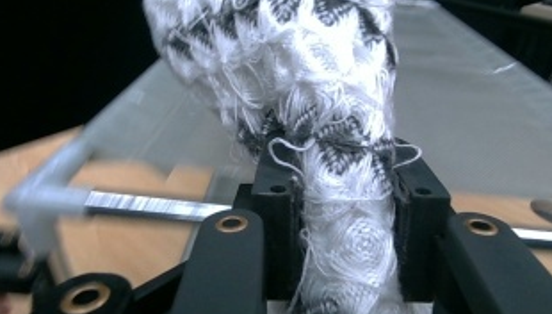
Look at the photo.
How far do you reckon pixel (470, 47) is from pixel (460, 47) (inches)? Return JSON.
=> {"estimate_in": 0.4}
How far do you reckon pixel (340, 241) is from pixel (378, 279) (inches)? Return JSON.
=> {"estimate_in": 0.4}
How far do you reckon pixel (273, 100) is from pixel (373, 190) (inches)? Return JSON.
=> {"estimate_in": 1.3}
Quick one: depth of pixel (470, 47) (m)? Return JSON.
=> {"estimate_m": 0.340}
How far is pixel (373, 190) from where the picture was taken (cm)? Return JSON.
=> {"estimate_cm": 8.3}
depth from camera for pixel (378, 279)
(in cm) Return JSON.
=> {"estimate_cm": 7.9}
